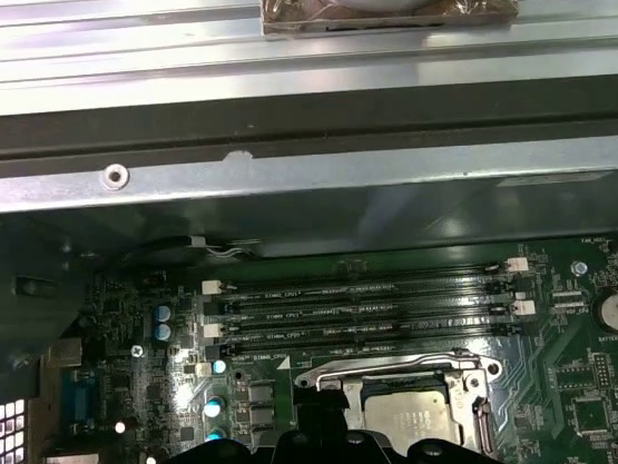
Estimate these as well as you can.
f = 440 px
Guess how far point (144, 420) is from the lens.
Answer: 21.5 cm
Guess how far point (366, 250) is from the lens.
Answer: 23.4 cm
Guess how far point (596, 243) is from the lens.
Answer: 23.8 cm
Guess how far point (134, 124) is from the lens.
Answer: 8.3 cm
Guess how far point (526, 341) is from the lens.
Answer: 22.8 cm
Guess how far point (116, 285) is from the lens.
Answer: 22.8 cm
